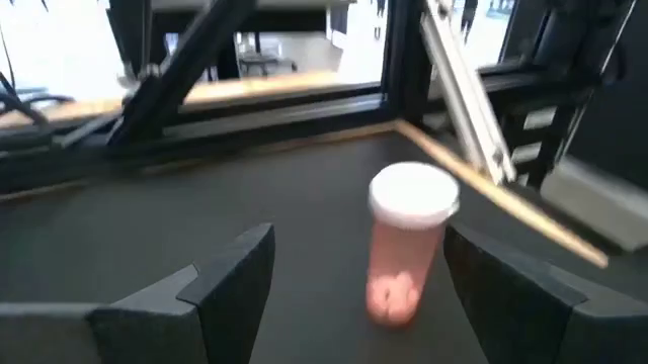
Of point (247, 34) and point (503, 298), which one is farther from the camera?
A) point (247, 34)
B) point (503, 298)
A
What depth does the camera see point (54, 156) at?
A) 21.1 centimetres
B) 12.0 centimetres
A
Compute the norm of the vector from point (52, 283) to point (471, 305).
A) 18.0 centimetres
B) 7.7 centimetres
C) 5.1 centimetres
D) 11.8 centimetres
A
